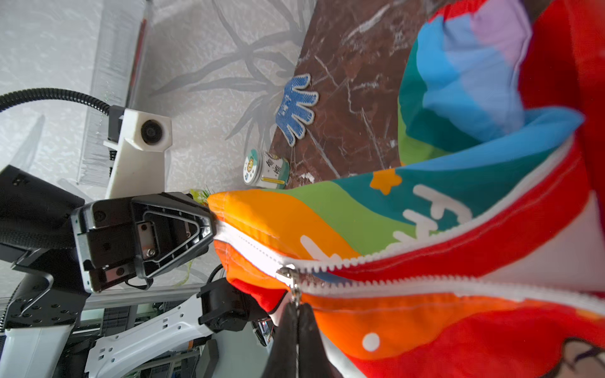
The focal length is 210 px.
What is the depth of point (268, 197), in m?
0.145
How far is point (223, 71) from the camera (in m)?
0.553
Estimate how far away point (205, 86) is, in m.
0.548
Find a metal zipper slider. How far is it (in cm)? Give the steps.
Pixel: (286, 274)
Endpoints: (281, 266), (301, 295)
Span in the image = √((301 − 281)² + (295 − 266)²) = 35 px
Actual span ≈ 1.8 cm
Distance from the camera = focal length × actual span / span in the image = 210 × 1.8 / 35 = 10.8 cm
